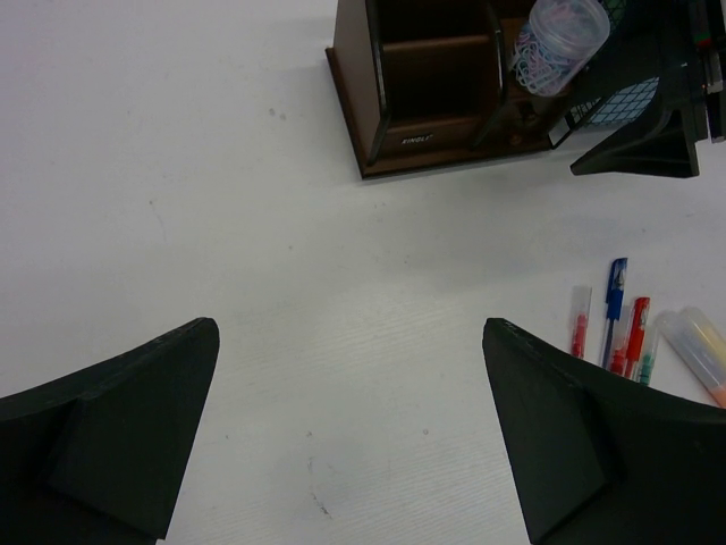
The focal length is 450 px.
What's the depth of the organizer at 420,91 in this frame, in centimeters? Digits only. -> 38.4
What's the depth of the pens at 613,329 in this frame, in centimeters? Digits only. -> 40.5
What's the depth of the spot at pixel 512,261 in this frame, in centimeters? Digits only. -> 41.2
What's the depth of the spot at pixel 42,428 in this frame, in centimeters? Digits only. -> 7.0
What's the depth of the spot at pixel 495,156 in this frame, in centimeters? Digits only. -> 42.6
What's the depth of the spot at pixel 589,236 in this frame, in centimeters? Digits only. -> 43.3
